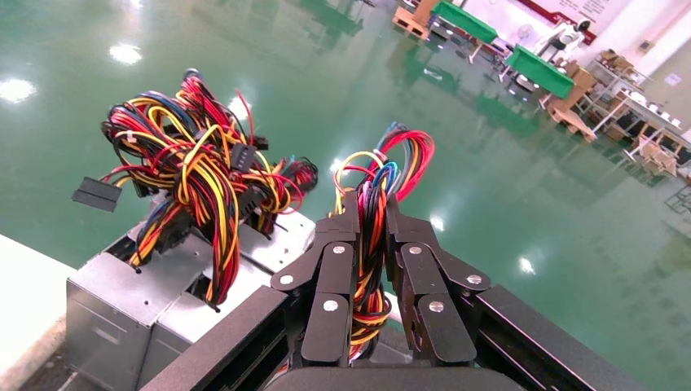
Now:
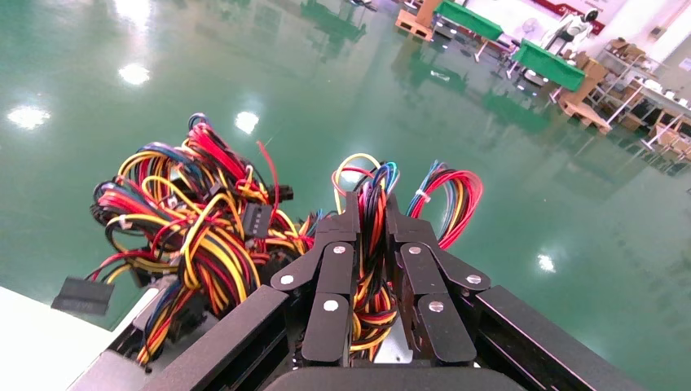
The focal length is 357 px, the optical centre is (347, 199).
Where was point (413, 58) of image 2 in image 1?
[408, 56]
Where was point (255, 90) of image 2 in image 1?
[249, 77]
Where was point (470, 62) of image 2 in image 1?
[464, 63]
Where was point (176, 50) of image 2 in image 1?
[171, 30]
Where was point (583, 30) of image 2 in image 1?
[575, 39]
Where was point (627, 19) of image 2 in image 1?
[618, 32]
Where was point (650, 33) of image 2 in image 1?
[639, 47]
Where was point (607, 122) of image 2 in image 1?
[593, 131]
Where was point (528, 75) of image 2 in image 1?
[520, 80]
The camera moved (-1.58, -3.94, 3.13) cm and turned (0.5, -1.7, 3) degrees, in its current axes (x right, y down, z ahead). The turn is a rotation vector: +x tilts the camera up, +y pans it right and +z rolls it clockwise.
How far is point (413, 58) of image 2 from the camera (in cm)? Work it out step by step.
In image 1: (408, 56)
Lens distortion: small
Without the rotation = (408, 56) rotated by (-0.5, 1.7, -3) degrees = (411, 56)
Disparity in x = 411 - 413 = -2 px, too small to triangulate
Depth ≈ 400.3 cm
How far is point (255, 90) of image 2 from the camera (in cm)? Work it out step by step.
In image 1: (249, 77)
Lens distortion: small
Without the rotation = (249, 77) rotated by (-0.5, 1.7, -3) degrees = (254, 86)
Disparity in y = 86 - 90 = -4 px, too small to triangulate
Depth ≈ 237.5 cm
